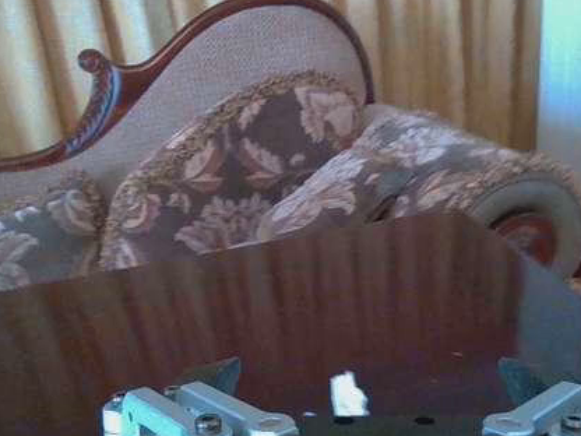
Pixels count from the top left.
In camera coordinates, the spot at pixel x=342, y=84 has a depth of 5 ft.
From the camera's viewpoint, the closer of the spot at pixel x=20, y=161 and the spot at pixel x=482, y=25 is the spot at pixel x=20, y=161.
The camera depth at the spot at pixel x=319, y=30 is 5 ft.
The direct distance between the spot at pixel x=319, y=30 and the spot at pixel x=20, y=161 works out to 3 ft.
Relative to the camera, the spot at pixel x=150, y=215 sits at a depth of 5 ft.
Depth-wise, of the spot at pixel x=48, y=410 and the spot at pixel x=326, y=122, the nearer is the spot at pixel x=48, y=410.
The straight-line distance between the spot at pixel x=482, y=25 and the spot at pixel x=326, y=122 is 4 ft.
